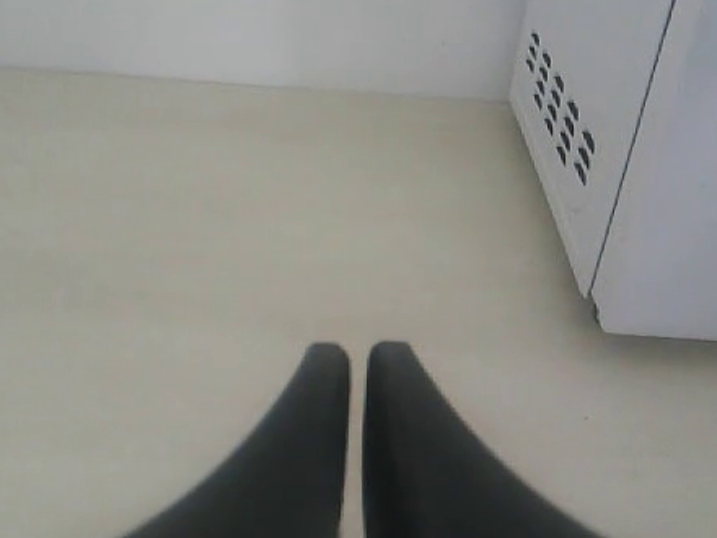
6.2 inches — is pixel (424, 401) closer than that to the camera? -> Yes.
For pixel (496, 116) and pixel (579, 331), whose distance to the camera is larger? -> pixel (496, 116)
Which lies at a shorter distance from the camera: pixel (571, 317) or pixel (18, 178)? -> pixel (571, 317)
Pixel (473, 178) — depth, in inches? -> 22.1
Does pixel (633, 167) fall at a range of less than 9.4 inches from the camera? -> No.
